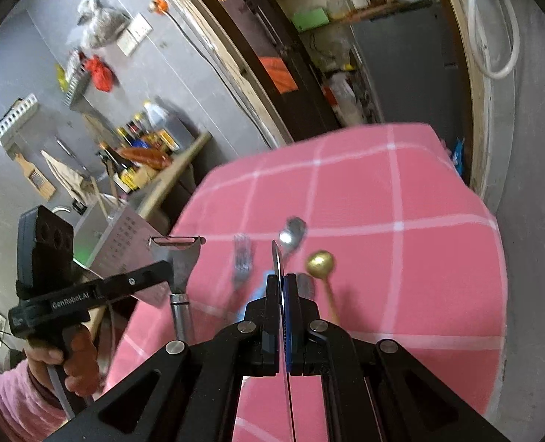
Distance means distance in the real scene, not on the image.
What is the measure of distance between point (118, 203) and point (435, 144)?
1.445ft

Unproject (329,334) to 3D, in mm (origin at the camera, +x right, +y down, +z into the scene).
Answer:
(20, 41, 73)

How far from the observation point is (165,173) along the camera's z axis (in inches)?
28.88

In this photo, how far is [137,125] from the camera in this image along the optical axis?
794 mm

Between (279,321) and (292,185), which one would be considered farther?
(292,185)

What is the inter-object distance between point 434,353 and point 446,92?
107.0 cm

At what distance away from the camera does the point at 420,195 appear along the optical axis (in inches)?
7.38

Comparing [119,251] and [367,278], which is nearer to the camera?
[367,278]

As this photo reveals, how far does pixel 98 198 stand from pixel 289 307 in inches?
14.03

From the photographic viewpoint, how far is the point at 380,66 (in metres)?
0.688

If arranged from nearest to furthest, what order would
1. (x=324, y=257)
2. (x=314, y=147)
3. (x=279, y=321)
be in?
(x=279, y=321), (x=324, y=257), (x=314, y=147)

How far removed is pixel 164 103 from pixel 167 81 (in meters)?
0.102

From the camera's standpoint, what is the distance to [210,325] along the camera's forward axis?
24.1cm

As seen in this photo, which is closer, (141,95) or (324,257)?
(324,257)

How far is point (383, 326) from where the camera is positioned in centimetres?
13.9

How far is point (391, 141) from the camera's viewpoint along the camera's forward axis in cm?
23.8

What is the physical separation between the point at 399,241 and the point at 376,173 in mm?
86

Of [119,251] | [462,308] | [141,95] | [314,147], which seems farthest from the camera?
[141,95]

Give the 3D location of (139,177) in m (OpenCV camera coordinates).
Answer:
(-0.516, -0.169, 0.768)

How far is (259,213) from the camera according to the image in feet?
1.013

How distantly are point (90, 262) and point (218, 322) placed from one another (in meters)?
0.186

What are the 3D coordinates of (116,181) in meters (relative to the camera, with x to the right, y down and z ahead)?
(-0.690, -0.177, 0.829)

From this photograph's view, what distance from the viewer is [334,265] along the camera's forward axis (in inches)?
8.05
